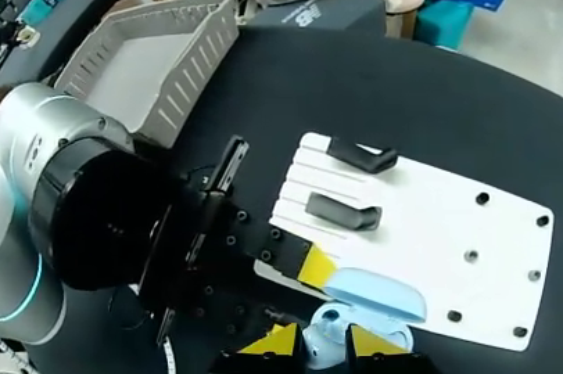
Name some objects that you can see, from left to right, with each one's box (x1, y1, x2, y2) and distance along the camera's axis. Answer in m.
- white board: [270, 133, 555, 350], 0.250 m
- black plastic handle: [305, 193, 381, 231], 0.262 m
- black plastic handle: [326, 137, 398, 175], 0.274 m

